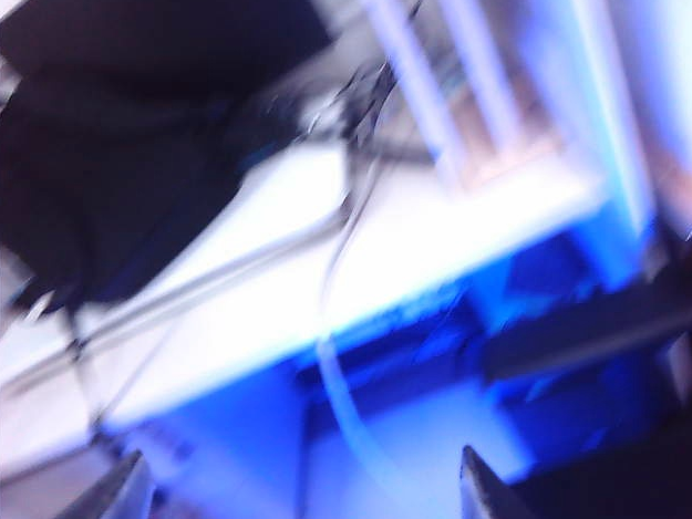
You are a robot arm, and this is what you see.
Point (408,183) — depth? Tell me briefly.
It's roughly 71.1 cm from the lens.
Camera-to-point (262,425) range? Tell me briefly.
126.9 cm from the camera.
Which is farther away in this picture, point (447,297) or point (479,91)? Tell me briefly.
That's point (447,297).
